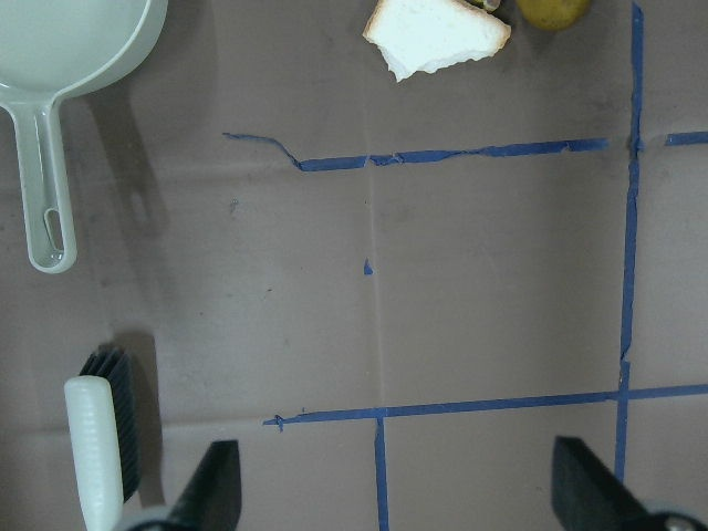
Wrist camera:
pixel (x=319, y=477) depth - 51.3 centimetres
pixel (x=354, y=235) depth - 46.4 centimetres
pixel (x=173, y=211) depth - 45.8 centimetres
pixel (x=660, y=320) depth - 48.2 centimetres
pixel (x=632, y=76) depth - 43.7 centimetres
